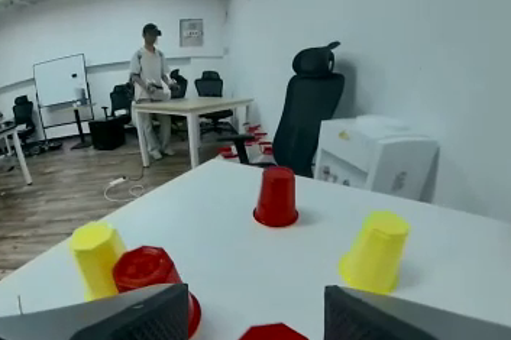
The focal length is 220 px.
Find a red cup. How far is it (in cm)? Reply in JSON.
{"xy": [275, 197], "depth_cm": 31.4}
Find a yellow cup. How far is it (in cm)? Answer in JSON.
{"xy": [96, 253], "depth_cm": 16.3}
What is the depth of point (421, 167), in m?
0.614
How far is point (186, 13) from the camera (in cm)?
360.3
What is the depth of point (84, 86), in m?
3.511
